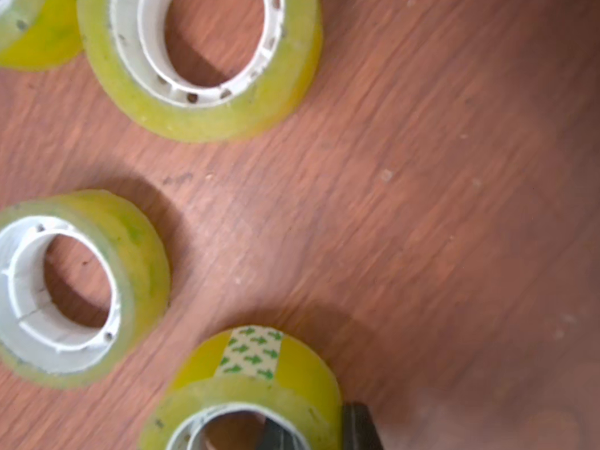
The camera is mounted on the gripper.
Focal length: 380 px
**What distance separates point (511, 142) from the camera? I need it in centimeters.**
8.5

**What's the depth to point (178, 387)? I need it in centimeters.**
8.5

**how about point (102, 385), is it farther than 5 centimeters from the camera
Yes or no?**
Yes.

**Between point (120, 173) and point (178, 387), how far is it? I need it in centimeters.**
5.1

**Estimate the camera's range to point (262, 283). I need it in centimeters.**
10.0

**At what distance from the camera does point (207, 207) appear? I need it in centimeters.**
9.9

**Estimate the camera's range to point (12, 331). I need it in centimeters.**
9.7

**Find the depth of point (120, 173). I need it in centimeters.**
10.1

